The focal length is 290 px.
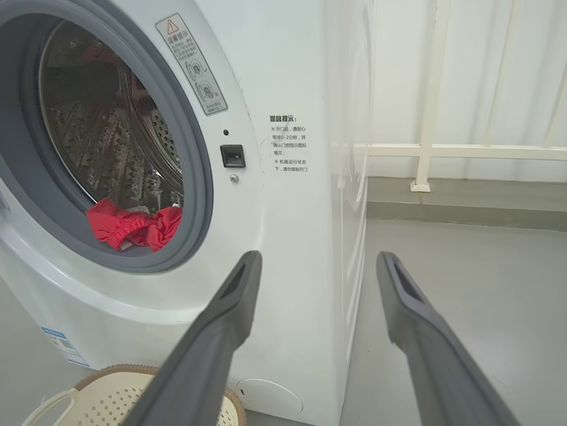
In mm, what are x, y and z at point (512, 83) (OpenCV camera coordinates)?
(802, -457, 962)

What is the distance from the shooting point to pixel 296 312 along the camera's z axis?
0.336 meters

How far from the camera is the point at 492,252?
85.8 centimetres

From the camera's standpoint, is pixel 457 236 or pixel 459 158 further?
pixel 459 158

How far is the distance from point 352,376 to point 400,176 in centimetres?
93.5

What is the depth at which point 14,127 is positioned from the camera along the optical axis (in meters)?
0.424

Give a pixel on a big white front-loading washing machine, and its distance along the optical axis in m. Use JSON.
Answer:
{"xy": [292, 237], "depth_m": 0.289}

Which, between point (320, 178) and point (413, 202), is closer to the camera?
point (320, 178)

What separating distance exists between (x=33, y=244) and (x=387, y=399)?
0.665 metres

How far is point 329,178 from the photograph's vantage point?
25.3 cm

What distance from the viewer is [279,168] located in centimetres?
26.0

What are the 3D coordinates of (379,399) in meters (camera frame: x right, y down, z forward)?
(0.179, 0.350, 0.502)

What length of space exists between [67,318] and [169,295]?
0.826 feet

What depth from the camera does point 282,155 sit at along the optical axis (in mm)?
254

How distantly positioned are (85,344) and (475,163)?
55.11 inches

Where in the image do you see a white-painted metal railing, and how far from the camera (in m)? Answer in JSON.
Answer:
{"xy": [521, 153], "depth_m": 0.996}

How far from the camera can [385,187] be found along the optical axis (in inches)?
47.69

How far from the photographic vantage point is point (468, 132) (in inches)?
42.34

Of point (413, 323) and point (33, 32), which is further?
point (33, 32)
